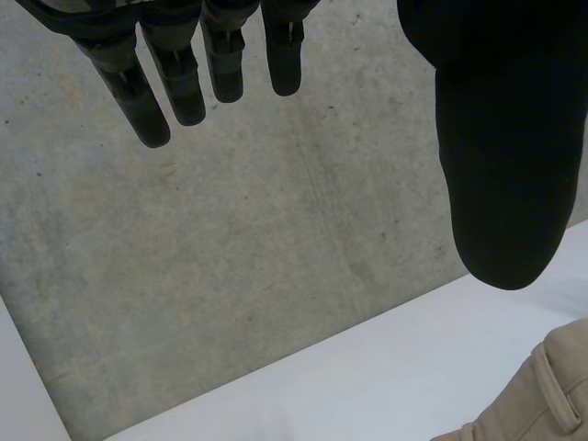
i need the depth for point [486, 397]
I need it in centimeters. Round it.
47cm.
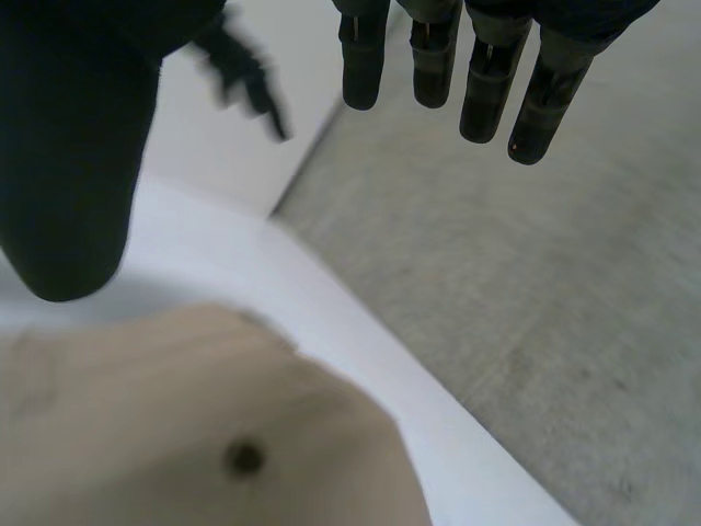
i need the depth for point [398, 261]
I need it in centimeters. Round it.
77cm.
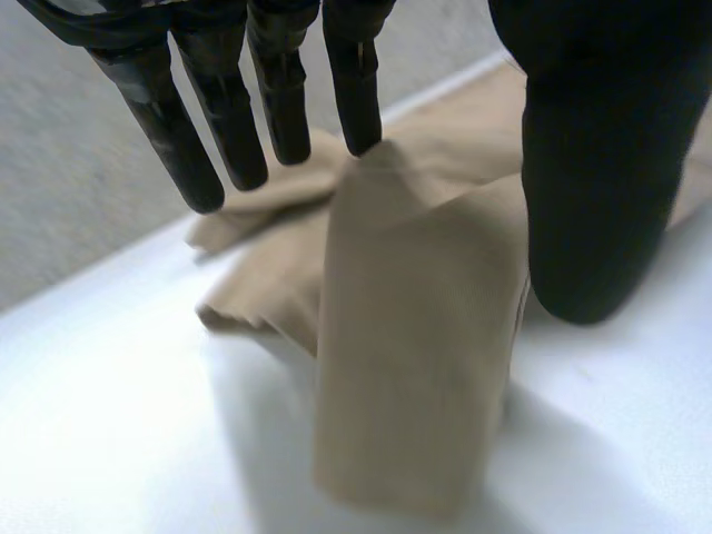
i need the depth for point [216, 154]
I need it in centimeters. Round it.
64cm.
